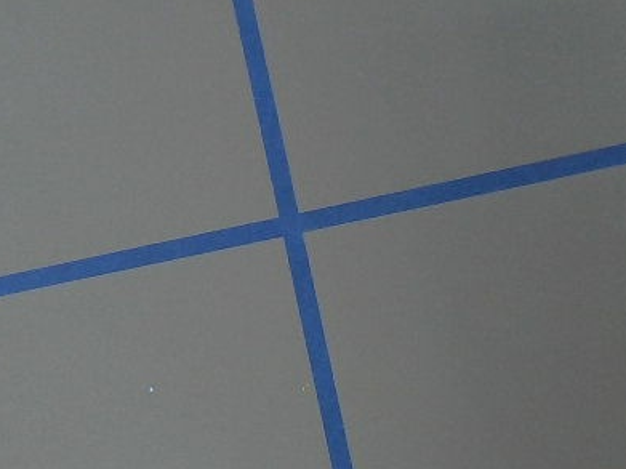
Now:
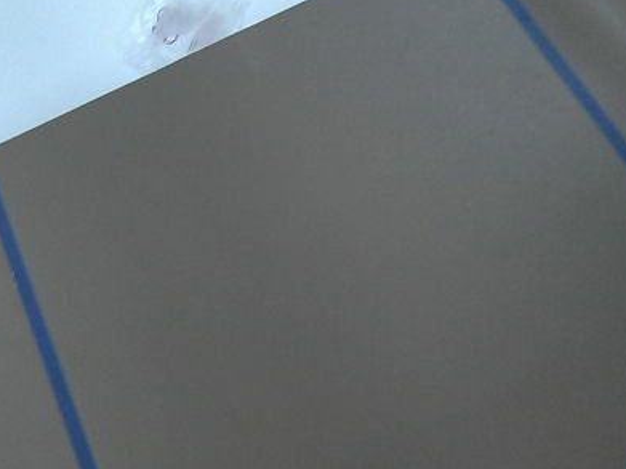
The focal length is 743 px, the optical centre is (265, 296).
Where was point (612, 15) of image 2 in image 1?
out of view
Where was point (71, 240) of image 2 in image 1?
out of view
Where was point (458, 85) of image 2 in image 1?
out of view
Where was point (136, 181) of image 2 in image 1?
out of view
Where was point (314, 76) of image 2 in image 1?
out of view
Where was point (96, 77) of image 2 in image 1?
out of view
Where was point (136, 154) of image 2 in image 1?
out of view
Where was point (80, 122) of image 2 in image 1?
out of view
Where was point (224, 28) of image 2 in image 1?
out of view
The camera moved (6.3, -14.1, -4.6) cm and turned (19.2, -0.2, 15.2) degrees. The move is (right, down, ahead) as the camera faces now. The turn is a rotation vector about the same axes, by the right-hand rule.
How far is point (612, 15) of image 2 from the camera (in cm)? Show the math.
Same point in image 1: out of view, so can't triangulate
Estimated depth ~ 52.3 cm
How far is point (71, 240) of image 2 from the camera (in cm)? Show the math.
Same point in image 1: out of view, so can't triangulate
Estimated depth ~ 50.4 cm
